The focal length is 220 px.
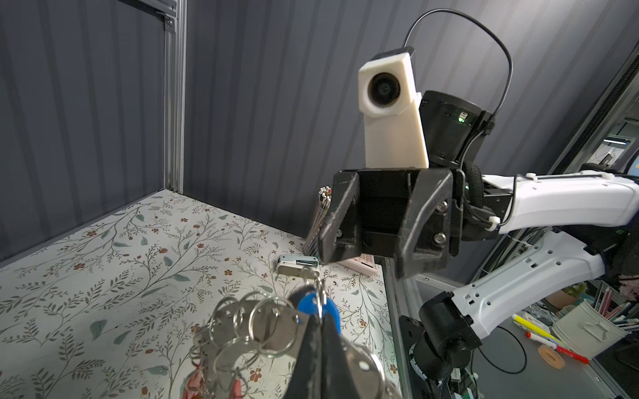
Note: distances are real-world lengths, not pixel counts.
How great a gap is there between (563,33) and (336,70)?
1.557 feet

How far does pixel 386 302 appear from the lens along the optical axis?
22.11 inches

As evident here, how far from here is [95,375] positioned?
0.30 meters

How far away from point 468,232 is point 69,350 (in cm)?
53.8

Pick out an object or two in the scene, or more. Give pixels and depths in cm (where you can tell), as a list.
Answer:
- grey keyring (273,328)
- blue-tagged keys (306,306)
- floral mat (138,258): 46.1 cm

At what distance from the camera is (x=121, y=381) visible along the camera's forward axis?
0.979ft

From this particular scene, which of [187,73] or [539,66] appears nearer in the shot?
[539,66]

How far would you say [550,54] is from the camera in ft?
1.58

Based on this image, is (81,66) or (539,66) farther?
(539,66)

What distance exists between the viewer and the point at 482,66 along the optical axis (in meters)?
0.51

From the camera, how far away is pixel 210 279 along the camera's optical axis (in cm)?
46.9

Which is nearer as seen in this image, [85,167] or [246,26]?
[85,167]

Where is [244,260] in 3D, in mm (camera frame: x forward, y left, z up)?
(542, 182, -138)

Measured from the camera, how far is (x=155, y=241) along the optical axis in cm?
51.0

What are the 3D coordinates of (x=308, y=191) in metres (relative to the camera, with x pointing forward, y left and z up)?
(0.685, 0.035, 0.023)

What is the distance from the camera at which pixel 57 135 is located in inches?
16.48

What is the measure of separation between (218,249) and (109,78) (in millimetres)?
411

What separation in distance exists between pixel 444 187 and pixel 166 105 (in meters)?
0.74
